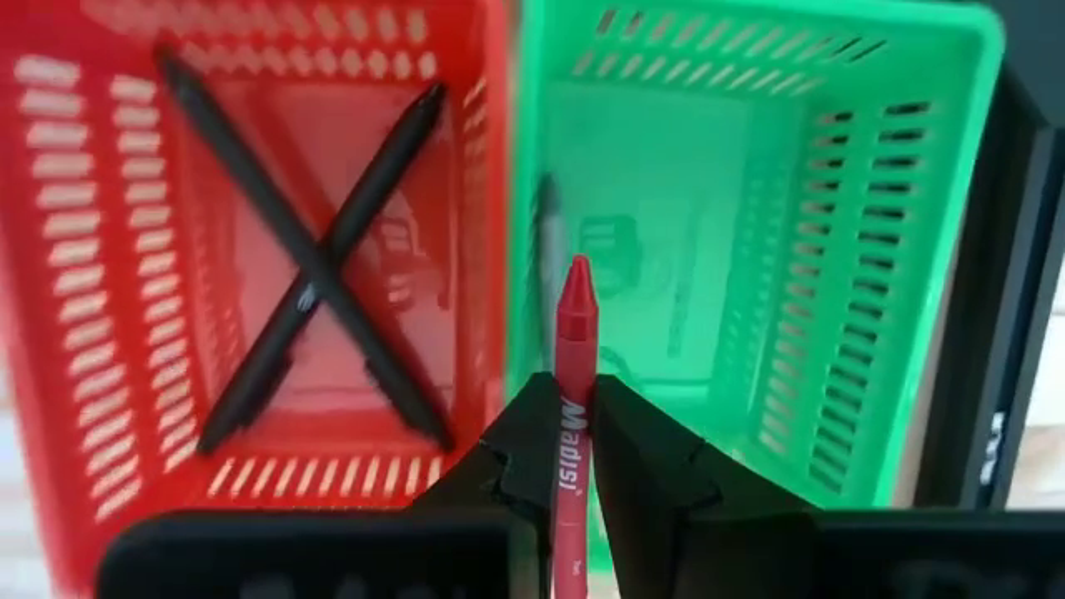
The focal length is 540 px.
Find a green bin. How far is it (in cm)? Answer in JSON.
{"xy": [749, 130], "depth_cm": 17.9}
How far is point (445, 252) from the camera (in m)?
0.177
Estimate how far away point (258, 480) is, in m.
0.178
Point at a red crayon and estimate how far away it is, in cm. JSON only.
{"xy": [578, 308], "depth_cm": 9.9}
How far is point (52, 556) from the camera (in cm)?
13.5
